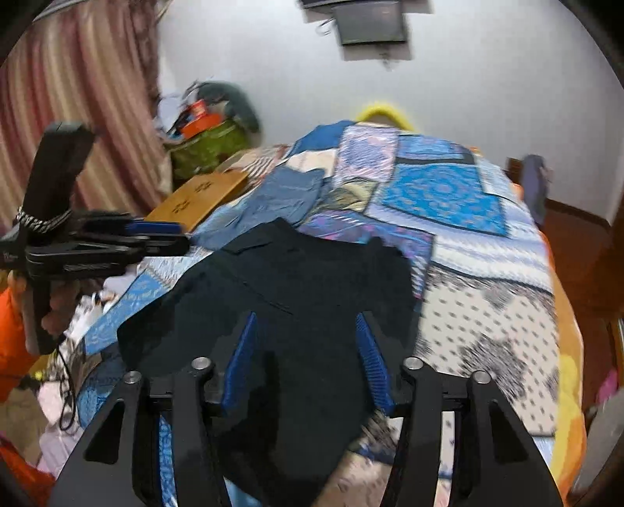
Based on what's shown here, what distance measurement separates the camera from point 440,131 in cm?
114.9

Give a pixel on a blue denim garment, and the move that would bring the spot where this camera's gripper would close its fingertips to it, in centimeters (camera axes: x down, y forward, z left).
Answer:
(285, 195), offset (-19.2, 44.4, 4.9)

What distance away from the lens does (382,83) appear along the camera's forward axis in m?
1.093

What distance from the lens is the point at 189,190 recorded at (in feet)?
2.830

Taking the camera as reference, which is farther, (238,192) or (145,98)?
(145,98)

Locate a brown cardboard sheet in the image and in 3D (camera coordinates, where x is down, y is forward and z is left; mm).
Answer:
(203, 191), at (-253, 823, 380)

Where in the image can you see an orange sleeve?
(12,339)

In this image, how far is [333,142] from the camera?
2.225 feet

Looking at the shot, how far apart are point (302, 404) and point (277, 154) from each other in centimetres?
106.3

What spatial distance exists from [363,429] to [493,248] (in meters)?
0.333

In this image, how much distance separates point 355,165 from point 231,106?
4.284ft

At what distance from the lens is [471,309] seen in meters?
0.247

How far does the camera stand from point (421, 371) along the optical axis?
0.069 metres

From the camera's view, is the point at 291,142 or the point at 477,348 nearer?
the point at 477,348

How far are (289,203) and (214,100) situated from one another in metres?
1.407

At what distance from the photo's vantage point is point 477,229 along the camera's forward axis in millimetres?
337

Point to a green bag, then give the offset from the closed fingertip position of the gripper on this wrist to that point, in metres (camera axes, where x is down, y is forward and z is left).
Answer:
(207, 144), offset (-0.790, 1.238, 0.644)

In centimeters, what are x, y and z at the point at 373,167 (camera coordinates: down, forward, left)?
(-24.4, 58.7, -18.2)

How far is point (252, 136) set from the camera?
1.684 meters

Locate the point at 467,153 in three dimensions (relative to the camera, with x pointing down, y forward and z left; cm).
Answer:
(-29.2, 50.3, -44.9)

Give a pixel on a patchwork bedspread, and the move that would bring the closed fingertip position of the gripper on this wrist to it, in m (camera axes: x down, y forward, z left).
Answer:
(441, 195), offset (-0.167, 0.295, -0.279)
